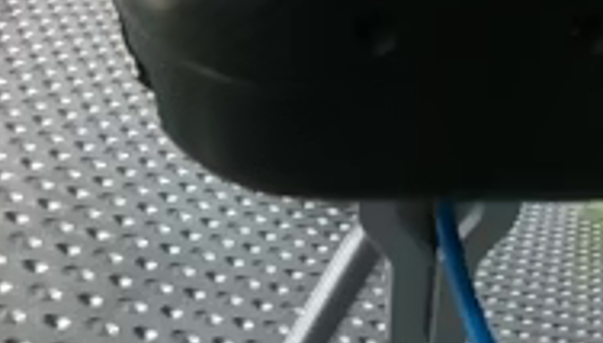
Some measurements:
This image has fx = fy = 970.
- point (36, 193) z-depth (millimeters): 351
- point (24, 235) z-depth (millimeters): 321
- point (556, 238) z-depth (millimeters): 641
- point (8, 232) z-depth (millimeters): 318
- point (354, 251) z-depth (millimeters): 177
- point (101, 235) z-depth (millimeters): 347
